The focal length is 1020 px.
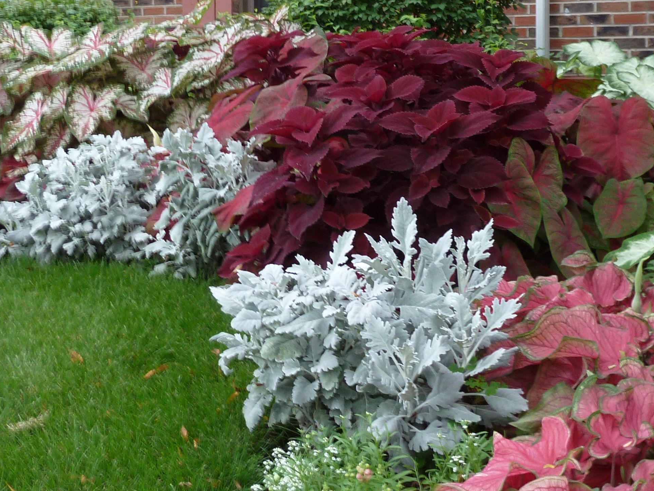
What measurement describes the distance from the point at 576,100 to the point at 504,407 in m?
1.40

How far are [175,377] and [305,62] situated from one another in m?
1.08

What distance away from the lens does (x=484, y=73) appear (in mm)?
3009

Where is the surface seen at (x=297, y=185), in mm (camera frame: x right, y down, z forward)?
(-77, -160, 2694)

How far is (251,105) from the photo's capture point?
3028 mm

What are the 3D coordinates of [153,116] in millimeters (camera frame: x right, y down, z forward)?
(-755, -565, 4429)

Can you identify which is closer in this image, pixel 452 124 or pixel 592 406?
pixel 592 406

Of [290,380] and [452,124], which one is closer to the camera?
[290,380]

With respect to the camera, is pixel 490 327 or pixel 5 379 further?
pixel 5 379

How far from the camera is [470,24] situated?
5.92m

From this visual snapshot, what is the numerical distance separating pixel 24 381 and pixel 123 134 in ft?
6.76

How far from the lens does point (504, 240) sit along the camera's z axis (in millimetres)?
2934

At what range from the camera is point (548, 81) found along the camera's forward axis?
3.26 meters

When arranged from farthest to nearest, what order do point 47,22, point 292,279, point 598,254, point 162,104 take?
1. point 47,22
2. point 162,104
3. point 598,254
4. point 292,279

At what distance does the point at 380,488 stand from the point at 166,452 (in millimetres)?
541

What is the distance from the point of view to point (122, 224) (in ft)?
12.3

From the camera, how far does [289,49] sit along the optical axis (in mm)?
3243

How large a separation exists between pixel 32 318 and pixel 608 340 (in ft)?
5.77

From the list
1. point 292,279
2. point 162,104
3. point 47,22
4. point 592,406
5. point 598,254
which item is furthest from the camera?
point 47,22

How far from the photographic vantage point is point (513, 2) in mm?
6200

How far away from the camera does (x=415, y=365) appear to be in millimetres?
2042

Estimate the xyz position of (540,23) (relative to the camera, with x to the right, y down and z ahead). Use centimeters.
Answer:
(132, -137, 624)

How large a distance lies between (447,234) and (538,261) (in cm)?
87
